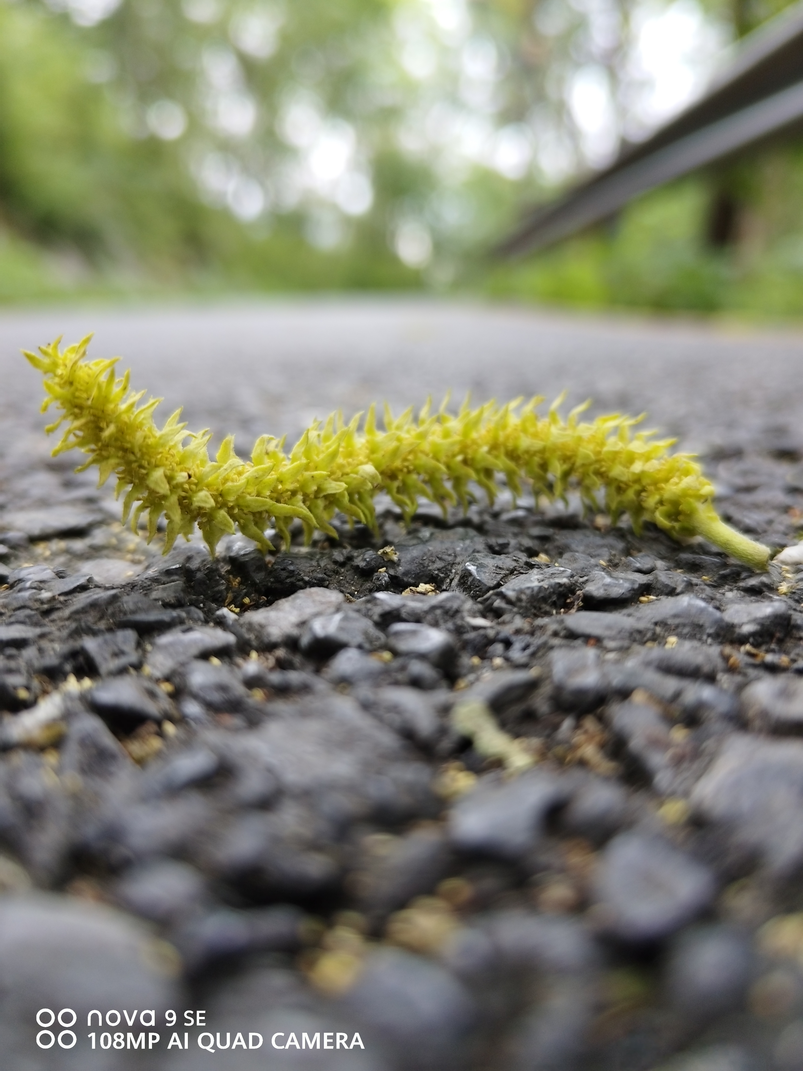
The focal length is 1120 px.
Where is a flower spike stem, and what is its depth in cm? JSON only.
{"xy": [373, 464], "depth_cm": 10.0}
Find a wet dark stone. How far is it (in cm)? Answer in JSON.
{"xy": [273, 855], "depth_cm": 6.5}
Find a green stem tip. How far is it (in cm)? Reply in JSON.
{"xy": [731, 540], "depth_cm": 10.3}
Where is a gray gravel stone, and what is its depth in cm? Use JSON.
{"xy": [506, 814], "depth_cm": 6.8}
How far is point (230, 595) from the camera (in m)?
0.099
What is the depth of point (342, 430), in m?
0.098
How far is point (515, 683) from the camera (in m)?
0.080
